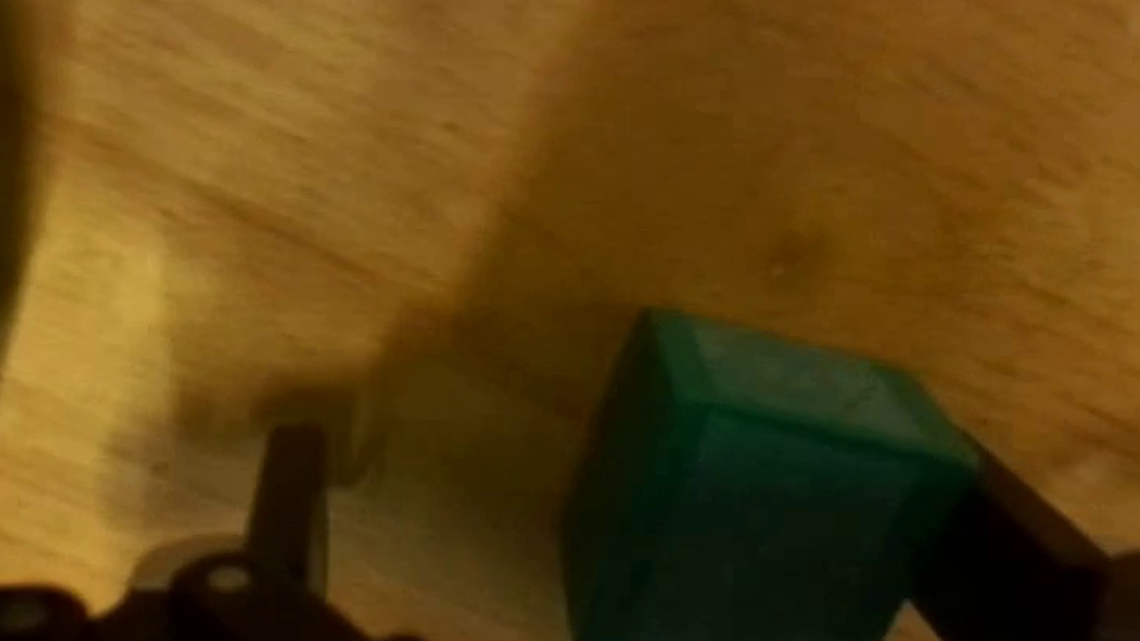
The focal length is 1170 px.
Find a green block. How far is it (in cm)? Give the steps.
Pixel: (779, 470)
Endpoints: (580, 470), (924, 555)
Span in pixels = sqrt((924 - 580)^2 + (555 - 470)^2) = 354 px
Real span: about 4.2 cm
Depth = focal length * real span / span in pixels = 1170 * 4.2 / 354 = 13.9 cm
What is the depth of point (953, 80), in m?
0.135
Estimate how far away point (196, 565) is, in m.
0.119
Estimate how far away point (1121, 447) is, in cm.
15.2
